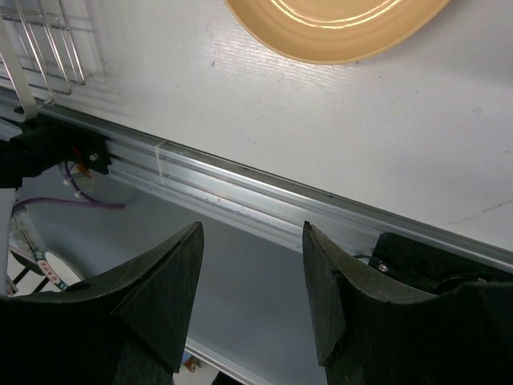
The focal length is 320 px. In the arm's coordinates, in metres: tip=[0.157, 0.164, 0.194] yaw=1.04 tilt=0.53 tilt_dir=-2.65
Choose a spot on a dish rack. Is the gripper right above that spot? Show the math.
Dish rack: at (42, 68)
Where the gripper would land: (351, 106)
Gap right in the image ≈ -0.411 m
Gap up in the image ≈ 0.000 m
Image right, in the arm's axes = (cos(yaw), sin(yaw)) = (cos(1.04), sin(1.04)) = (0.506, 0.862)
Image up, in the arm's axes = (-sin(yaw), cos(yaw)) = (-0.862, 0.506)
Move = gap right * image right + gap up * image up = -0.411 * (0.506, 0.862) + 0.000 * (-0.862, 0.506) = (-0.208, -0.354) m
Target = tip + move = (0.157, 0.164) + (-0.208, -0.354) = (-0.051, -0.190) m
Distance to move = sqrt((-0.208)^2 + (-0.354)^2) = 0.411 m
Lined up (within 0.02 m)? 0.411 >= 0.02, so no
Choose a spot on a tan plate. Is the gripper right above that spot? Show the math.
Tan plate: at (310, 31)
Where the gripper would land: (351, 106)
Gap right in the image ≈ -0.040 m
Gap up in the image ≈ 0.061 m
Image right, in the arm's axes = (cos(yaw), sin(yaw)) = (cos(1.04), sin(1.04)) = (0.506, 0.862)
Image up, in the arm's axes = (-sin(yaw), cos(yaw)) = (-0.862, 0.506)
Move = gap right * image right + gap up * image up = -0.040 * (0.506, 0.862) + 0.061 * (-0.862, 0.506) = (-0.073, -0.004) m
Target = tip + move = (0.157, 0.164) + (-0.073, -0.004) = (0.084, 0.160) m
Distance to move = sqrt((-0.073)^2 + (-0.004)^2) = 0.073 m
Lined up (within 0.02 m)? 0.073 >= 0.02, so no
